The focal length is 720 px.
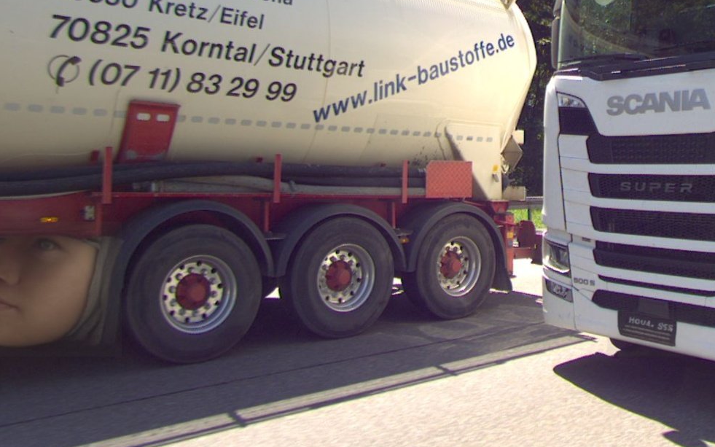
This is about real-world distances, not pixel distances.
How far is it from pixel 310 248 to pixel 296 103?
1207 mm

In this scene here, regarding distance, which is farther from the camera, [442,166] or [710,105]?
[442,166]

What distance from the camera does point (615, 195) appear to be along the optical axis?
528cm

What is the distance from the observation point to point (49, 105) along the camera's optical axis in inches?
215

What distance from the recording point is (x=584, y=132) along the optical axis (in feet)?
18.2

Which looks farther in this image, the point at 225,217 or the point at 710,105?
the point at 225,217

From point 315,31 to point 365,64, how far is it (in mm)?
549

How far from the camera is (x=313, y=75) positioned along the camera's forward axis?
6387mm

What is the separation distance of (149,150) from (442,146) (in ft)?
9.45

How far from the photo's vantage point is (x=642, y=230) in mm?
5043

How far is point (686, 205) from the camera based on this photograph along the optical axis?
470 cm

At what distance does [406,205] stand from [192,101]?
8.36ft

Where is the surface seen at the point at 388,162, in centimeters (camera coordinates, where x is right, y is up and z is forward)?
(31, 59, 733)

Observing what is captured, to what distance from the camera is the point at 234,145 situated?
6.39 metres

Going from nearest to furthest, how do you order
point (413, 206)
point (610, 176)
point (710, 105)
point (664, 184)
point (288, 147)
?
point (710, 105) < point (664, 184) < point (610, 176) < point (288, 147) < point (413, 206)

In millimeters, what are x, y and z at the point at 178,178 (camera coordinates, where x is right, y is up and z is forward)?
(-1347, 345, 5842)

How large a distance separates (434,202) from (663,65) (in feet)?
11.2

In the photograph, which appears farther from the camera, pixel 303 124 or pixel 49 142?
pixel 303 124

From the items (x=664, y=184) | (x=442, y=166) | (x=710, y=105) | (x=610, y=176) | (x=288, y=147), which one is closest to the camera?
(x=710, y=105)

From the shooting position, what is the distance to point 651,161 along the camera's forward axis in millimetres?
4977

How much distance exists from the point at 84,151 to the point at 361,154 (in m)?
2.41

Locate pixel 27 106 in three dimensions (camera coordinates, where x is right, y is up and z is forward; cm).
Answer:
(-224, 79, 539)

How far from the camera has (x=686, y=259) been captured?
15.9ft
